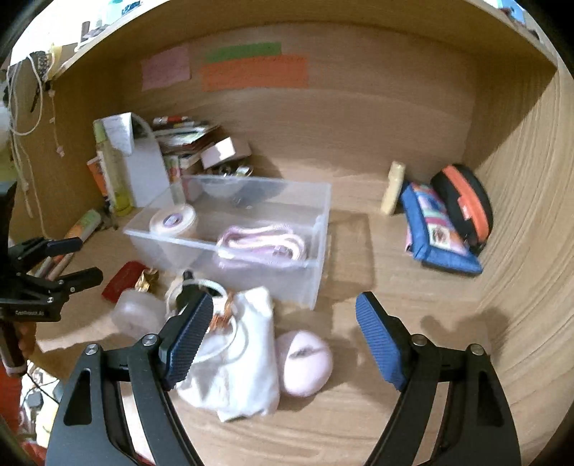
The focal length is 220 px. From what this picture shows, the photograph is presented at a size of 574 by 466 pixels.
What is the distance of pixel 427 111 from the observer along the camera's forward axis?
0.28 metres

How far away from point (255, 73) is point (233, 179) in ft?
0.69

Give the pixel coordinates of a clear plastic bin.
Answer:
(319, 251)

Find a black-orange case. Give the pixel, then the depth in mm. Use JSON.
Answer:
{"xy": [463, 204], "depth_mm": 232}

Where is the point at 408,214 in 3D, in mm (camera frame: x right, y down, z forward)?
(198, -39, 311)

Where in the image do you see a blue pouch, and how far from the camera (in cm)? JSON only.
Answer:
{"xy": [438, 229], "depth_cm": 25.5}

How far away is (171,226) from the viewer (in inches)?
10.15

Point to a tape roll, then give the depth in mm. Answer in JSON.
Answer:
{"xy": [174, 219], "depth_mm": 268}

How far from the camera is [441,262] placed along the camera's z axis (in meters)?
0.24

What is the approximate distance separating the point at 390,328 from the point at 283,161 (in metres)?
0.40

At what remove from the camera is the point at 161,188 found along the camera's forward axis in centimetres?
37.7

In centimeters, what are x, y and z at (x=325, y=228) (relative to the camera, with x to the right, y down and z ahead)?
(4.5, -1.1, 23.4)

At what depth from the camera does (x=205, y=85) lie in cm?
34.9

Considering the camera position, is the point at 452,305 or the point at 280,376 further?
the point at 452,305

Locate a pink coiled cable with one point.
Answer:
(262, 242)

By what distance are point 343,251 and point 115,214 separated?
480 millimetres

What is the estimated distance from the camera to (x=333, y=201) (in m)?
0.42

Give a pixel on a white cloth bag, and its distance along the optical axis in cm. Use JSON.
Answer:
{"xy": [244, 362], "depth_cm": 14.3}

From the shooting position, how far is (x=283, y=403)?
16.3 centimetres

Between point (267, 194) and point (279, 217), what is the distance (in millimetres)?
44

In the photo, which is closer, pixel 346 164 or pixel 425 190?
pixel 425 190

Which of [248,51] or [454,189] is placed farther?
[248,51]

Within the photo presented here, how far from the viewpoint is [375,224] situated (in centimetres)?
36.8
